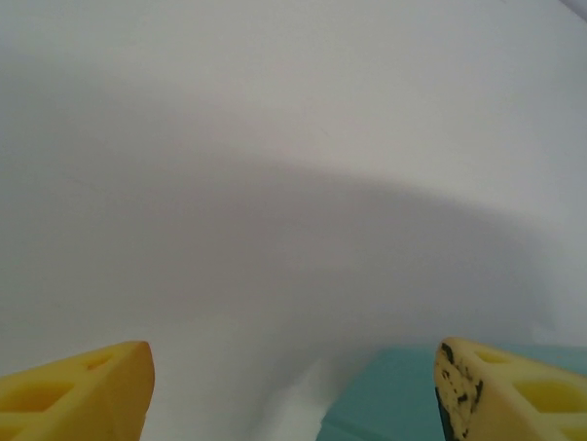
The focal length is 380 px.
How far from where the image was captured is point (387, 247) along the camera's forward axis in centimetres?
21.8

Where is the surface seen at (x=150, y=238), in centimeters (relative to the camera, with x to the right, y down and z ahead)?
(-5.5, 0.7, 14.5)

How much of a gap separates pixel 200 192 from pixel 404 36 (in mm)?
205

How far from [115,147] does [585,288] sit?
418mm

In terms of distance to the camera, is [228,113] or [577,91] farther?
[577,91]

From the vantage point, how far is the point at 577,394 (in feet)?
0.221

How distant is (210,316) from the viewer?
15.2 centimetres

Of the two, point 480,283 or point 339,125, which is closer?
point 339,125

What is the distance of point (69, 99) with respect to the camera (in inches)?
5.45

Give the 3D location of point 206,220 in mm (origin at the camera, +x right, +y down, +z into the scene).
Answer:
(-36, 0, 159)

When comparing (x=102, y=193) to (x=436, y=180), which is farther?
(x=436, y=180)

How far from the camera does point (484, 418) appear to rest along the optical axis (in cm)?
7.1

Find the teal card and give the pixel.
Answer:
(389,408)

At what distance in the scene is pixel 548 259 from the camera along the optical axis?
33.1 centimetres

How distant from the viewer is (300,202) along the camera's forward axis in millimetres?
189

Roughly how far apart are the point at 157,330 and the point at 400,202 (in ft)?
0.515

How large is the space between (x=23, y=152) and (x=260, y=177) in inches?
3.63

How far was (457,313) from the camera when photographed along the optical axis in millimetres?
242
